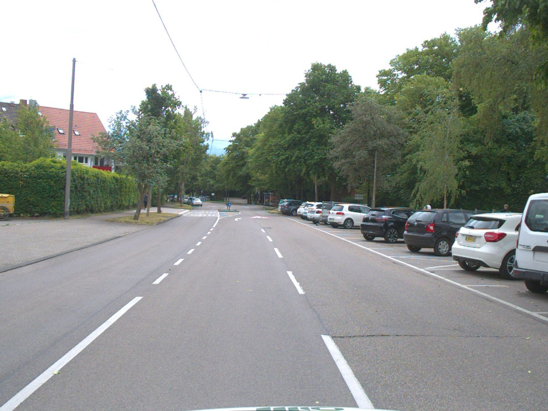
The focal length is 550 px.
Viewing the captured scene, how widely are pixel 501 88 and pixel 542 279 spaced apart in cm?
1675

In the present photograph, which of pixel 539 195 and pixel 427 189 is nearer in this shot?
pixel 539 195

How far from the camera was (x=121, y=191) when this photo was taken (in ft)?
153

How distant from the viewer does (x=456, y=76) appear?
22.1 m

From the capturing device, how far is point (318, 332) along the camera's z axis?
6.63 metres

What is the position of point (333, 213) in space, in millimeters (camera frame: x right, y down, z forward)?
(3690, 498, 34387)

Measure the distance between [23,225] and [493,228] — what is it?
19220mm

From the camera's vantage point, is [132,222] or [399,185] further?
[399,185]

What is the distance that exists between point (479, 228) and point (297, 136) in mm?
42138

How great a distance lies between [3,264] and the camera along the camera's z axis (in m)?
12.3

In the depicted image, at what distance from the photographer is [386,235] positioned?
22.5 m

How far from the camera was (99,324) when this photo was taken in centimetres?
681

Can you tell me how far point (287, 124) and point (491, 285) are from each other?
1905 inches

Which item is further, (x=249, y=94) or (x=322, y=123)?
(x=322, y=123)

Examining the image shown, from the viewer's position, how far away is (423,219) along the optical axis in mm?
18240

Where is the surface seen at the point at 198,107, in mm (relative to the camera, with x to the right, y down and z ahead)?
(-9929, -12178, 72115)

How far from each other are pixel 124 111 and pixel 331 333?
88.5ft

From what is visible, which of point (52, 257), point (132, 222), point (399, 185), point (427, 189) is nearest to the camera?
point (52, 257)

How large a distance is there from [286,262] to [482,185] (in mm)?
34328

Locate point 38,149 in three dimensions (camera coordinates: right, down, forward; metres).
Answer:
(-16.61, -3.79, 38.97)

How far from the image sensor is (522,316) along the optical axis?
7782 millimetres

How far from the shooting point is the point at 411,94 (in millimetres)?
52375

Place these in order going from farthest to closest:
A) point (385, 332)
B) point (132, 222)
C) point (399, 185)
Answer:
point (399, 185) → point (132, 222) → point (385, 332)
